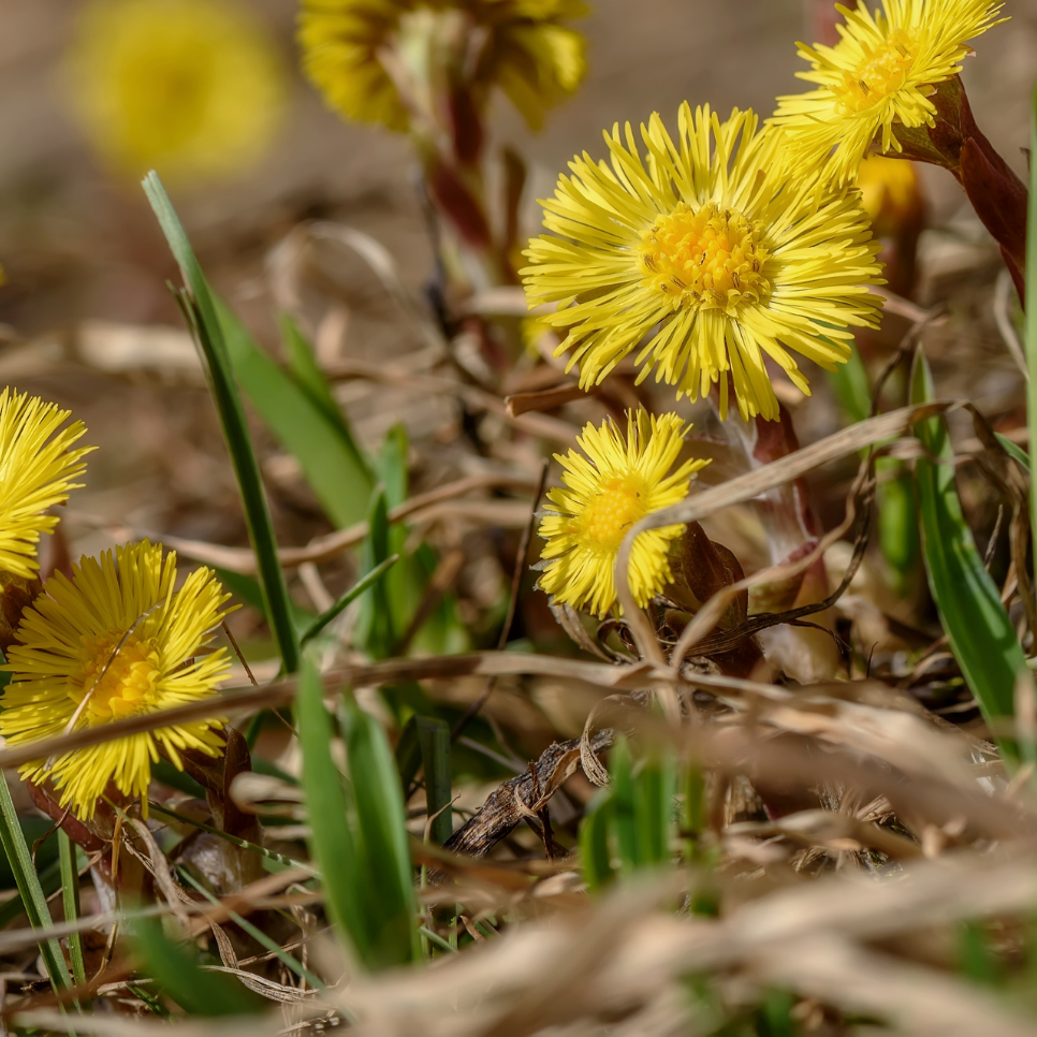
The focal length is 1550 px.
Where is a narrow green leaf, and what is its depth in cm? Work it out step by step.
Pixel: (230, 423)
Opposite edges: (154, 172), (292, 670)
Size in the image = √((292 - 154)² + (670 - 172)²) = 517 px
Actual size ≈ 3.9 cm
Distance from the camera = focal length × actual size / size in the image = 1550 × 3.9 / 517 = 11.7 cm
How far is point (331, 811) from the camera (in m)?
0.094
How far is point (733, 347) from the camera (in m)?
0.107
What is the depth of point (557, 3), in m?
0.144
